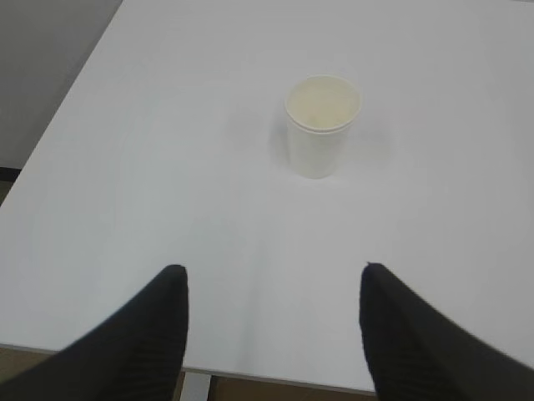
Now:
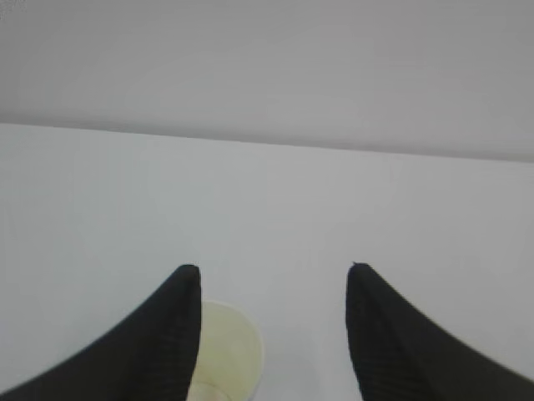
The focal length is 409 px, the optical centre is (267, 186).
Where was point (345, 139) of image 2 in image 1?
out of view
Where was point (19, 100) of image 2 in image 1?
out of view
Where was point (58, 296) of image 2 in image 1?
[227, 86]
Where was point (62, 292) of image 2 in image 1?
[229, 84]
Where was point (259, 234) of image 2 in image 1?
[359, 57]
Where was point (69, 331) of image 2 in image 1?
[237, 104]
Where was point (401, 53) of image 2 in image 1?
out of view
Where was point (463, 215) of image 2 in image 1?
out of view
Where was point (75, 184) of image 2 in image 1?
[224, 16]
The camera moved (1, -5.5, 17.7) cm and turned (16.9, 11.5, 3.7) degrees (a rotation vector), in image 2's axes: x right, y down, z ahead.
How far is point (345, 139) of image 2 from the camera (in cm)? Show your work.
Match in image 1: out of view, so can't triangulate
Depth ≈ 58.2 cm
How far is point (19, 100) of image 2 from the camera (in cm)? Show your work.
Match in image 1: out of view, so can't triangulate
Depth ≈ 53.1 cm
